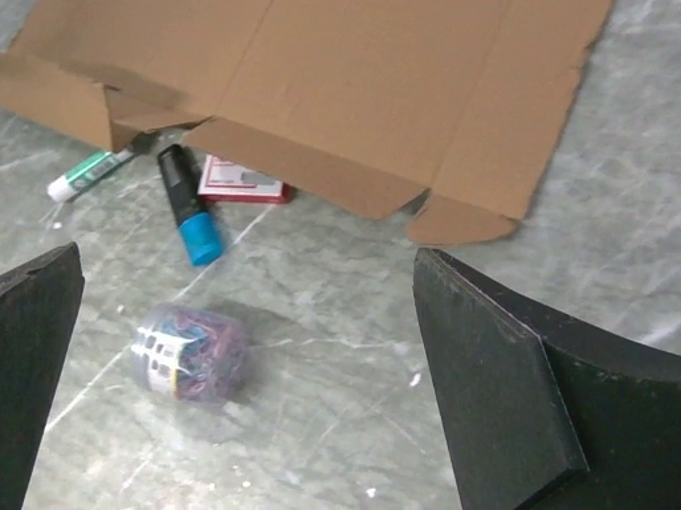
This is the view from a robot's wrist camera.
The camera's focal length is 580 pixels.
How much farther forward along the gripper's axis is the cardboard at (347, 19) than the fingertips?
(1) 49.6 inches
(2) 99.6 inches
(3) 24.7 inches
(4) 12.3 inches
4
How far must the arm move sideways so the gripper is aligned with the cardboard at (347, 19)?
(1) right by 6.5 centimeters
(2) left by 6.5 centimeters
1
